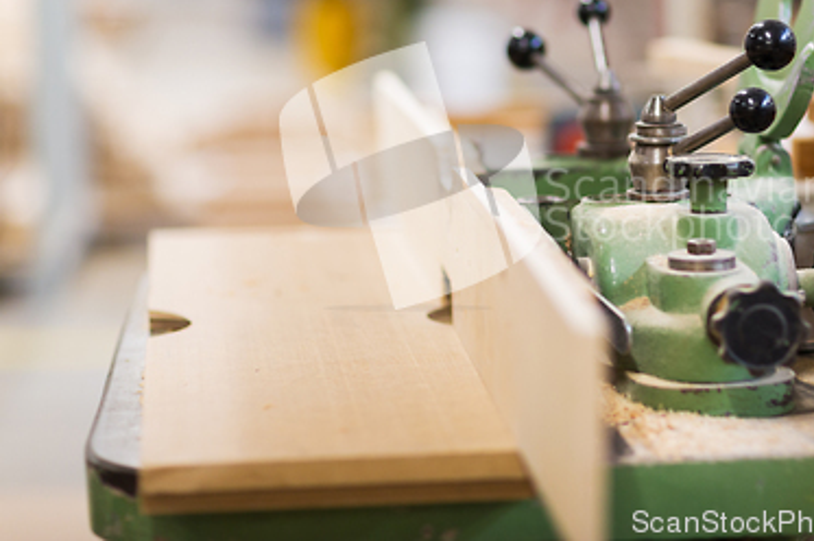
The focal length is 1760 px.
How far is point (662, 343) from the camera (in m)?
1.39
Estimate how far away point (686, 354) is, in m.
1.38
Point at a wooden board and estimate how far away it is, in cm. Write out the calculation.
Pixel: (522, 328)
Opposite edges: (391, 75), (605, 533)
Apparent size = √((605 - 391)² + (533 - 75)²) = 506 px
Actual size ≈ 36.0 cm
Depth = focal length · actual size / apparent size = 1760 · 36.0 / 506 = 125.2 cm
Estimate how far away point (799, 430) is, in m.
1.35
